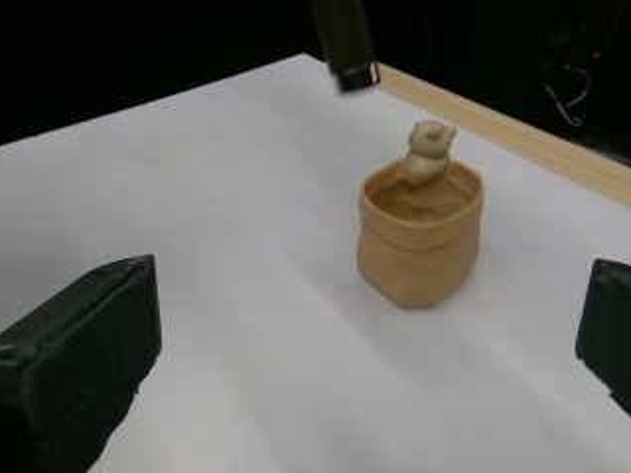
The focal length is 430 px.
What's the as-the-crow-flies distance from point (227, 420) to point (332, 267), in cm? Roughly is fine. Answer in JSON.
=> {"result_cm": 13}
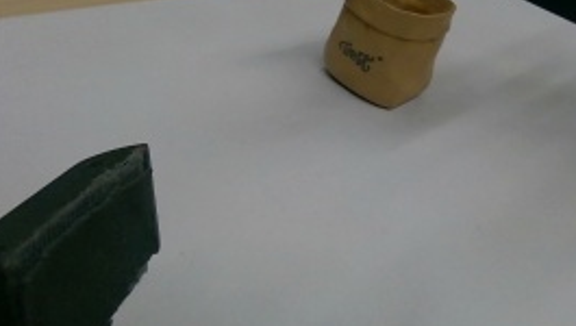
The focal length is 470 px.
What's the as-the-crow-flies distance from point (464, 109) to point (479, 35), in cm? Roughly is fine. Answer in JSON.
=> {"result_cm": 17}
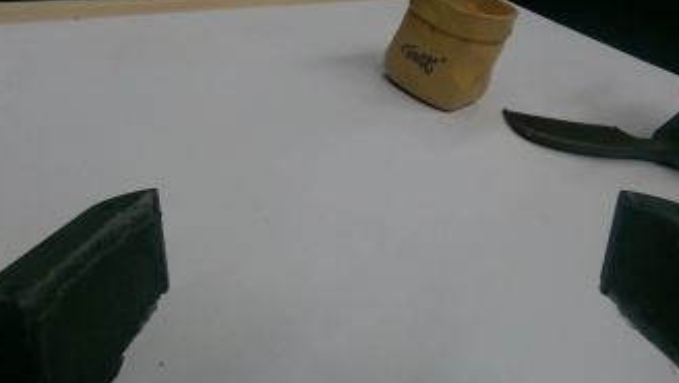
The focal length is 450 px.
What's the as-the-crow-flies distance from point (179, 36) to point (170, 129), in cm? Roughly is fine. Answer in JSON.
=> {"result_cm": 14}
